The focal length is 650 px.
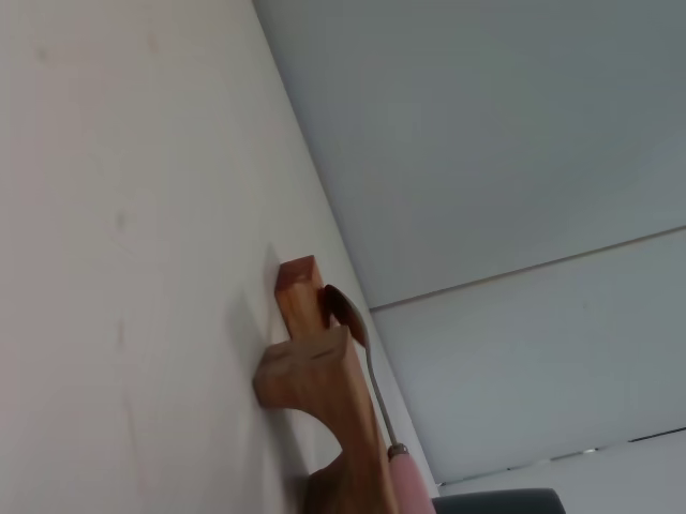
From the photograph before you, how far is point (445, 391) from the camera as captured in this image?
746 mm

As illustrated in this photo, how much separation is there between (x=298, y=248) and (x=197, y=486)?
0.215 metres

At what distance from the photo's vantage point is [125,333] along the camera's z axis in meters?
0.129

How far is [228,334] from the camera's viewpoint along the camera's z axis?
0.191 metres

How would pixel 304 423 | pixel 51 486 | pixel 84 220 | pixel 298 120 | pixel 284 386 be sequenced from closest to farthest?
pixel 51 486, pixel 84 220, pixel 284 386, pixel 304 423, pixel 298 120

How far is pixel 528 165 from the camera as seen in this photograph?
0.539 meters

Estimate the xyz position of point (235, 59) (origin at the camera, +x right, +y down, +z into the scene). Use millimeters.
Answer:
(-51, -102, 334)

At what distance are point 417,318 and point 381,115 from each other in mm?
235

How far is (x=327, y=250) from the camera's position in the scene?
0.467 meters

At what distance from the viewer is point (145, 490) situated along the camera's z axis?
0.119 metres

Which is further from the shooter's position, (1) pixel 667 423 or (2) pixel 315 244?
(1) pixel 667 423

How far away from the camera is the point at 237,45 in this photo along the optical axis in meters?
0.349

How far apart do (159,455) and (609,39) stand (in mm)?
459

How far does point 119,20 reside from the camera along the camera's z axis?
7.07 inches

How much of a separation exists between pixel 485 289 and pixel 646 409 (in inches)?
12.68

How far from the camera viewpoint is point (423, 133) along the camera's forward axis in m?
0.514

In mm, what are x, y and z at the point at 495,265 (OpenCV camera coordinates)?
(150, 5, 613)

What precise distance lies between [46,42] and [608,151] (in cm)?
49.2

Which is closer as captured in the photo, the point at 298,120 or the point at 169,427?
the point at 169,427

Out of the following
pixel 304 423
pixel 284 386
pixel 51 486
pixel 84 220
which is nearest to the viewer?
pixel 51 486

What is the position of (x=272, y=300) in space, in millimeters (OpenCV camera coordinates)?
(-25, 16, 256)

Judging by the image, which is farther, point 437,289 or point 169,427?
point 437,289

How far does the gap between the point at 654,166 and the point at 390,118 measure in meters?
0.228
